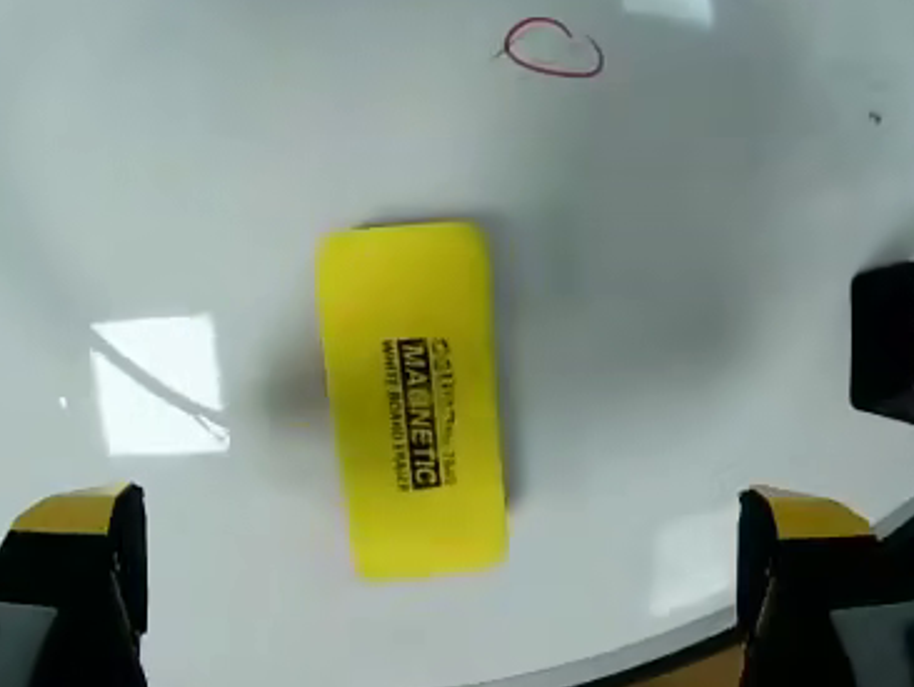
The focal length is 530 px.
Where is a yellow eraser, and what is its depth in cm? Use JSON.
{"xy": [405, 293], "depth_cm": 14.5}
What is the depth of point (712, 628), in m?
0.19
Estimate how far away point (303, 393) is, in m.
0.17
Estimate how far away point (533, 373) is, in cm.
17.8
